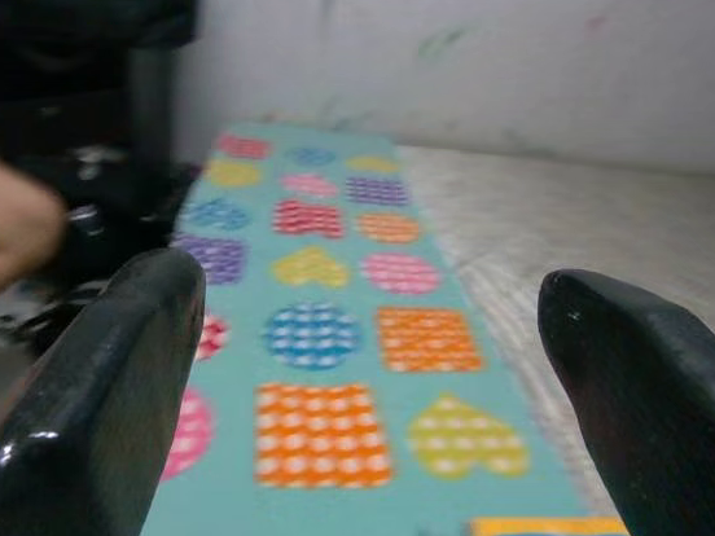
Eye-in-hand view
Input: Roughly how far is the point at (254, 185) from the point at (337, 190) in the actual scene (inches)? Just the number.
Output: 7
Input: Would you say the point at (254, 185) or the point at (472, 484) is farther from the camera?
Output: point at (254, 185)
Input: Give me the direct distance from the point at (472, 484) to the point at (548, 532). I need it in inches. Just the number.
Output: 3
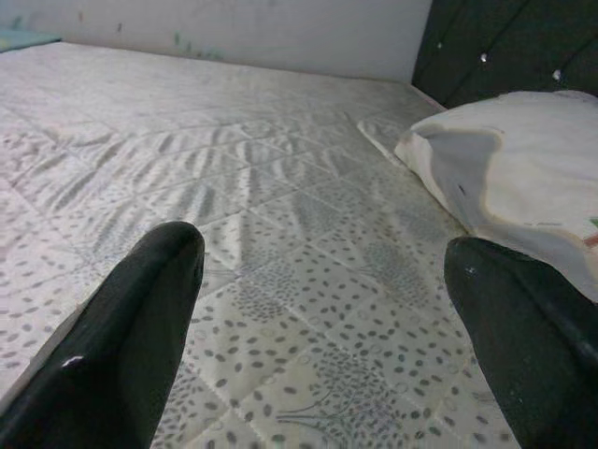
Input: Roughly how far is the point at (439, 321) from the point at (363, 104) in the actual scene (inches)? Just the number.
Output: 31
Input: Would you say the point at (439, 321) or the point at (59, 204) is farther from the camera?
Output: point at (59, 204)
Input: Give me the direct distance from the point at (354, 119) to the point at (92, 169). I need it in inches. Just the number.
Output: 24
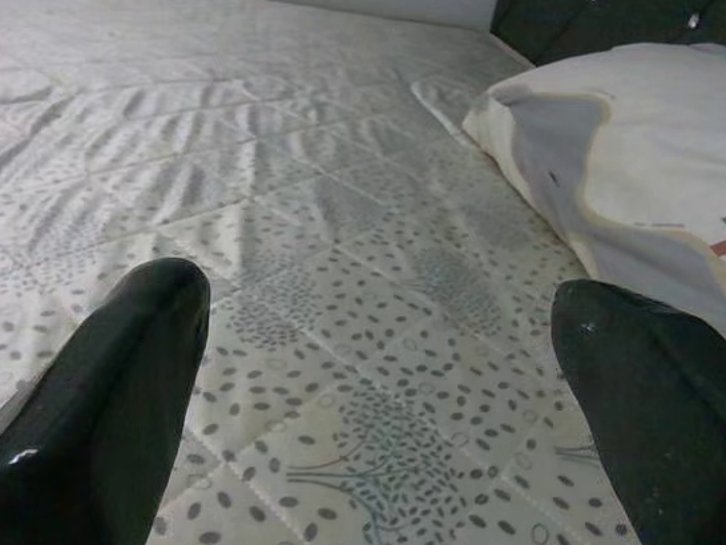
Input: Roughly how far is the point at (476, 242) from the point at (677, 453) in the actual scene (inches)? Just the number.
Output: 17
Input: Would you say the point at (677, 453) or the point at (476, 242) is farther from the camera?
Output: point at (476, 242)
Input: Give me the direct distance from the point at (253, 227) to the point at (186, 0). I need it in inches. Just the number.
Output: 34
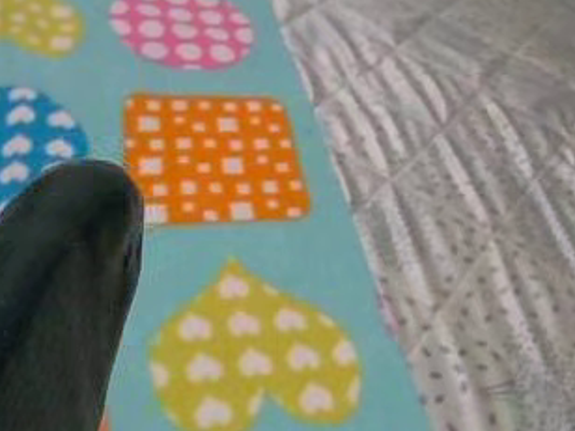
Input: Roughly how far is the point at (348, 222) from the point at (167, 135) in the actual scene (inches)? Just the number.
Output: 6
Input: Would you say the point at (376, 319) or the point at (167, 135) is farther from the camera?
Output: point at (167, 135)
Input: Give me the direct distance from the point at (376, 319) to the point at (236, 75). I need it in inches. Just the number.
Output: 10
